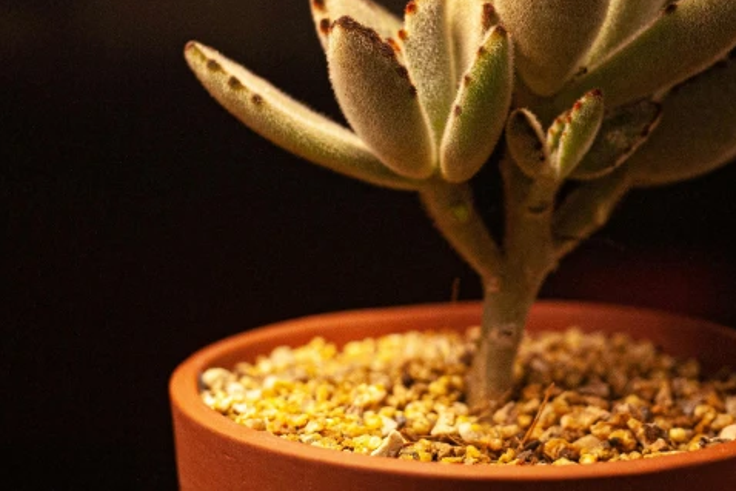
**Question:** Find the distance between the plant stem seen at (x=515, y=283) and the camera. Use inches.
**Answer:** 10 in

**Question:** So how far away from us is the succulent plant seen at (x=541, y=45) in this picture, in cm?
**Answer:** 24 cm

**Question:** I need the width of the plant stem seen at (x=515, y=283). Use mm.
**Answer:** 7 mm

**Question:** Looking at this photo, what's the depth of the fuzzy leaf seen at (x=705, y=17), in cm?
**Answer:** 24 cm

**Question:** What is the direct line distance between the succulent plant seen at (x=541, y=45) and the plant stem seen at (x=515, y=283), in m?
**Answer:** 0.04 m

